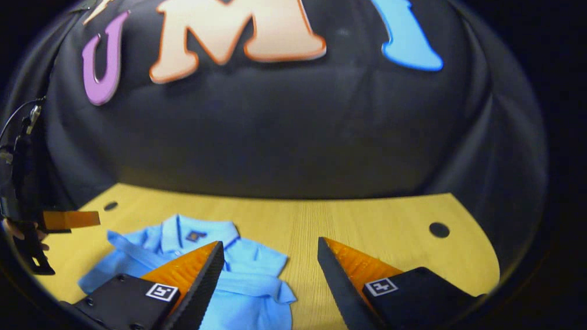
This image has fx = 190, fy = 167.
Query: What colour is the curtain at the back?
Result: Black
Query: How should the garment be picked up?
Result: Pinch a fold of fabric gently
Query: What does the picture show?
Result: A wide-angle view past two gripper fingers shows a blue garment on a wooden table, with colourful letters on a black cloth behind it and another gripper at the left.
Query: Not the pixel distance, the real one: how far is pixel [273, 51] from the table seen at [363, 219] in centimeters?
Result: Measured point to point, pixel [273, 51] and the table seen at [363, 219] are 41.7 cm apart.
